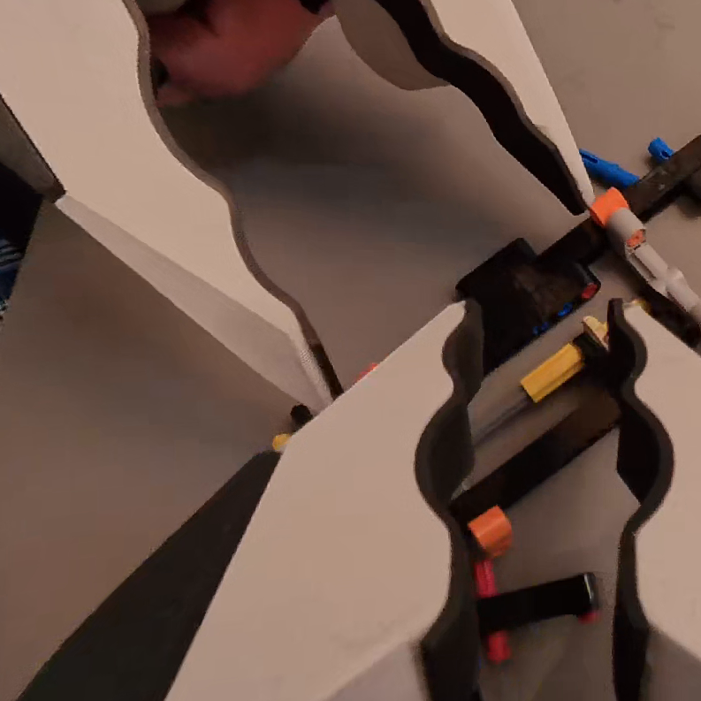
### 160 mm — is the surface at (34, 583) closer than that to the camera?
Nope

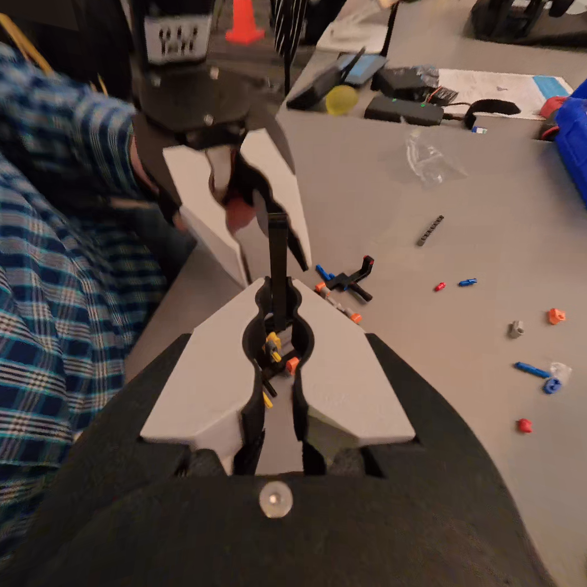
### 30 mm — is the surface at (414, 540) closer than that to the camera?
Nope

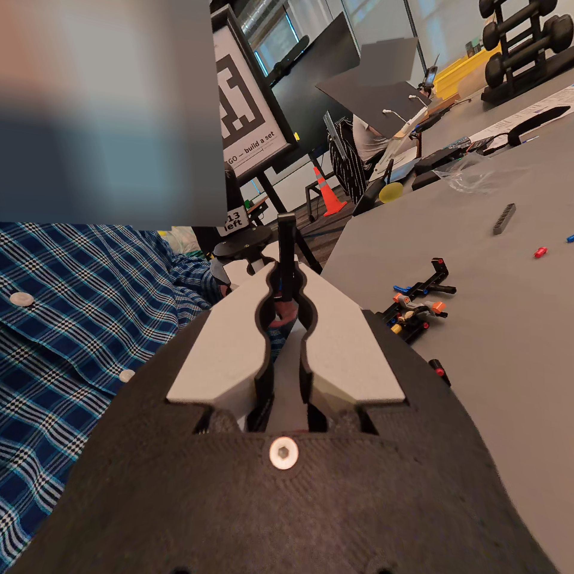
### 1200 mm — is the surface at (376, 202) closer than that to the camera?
Yep

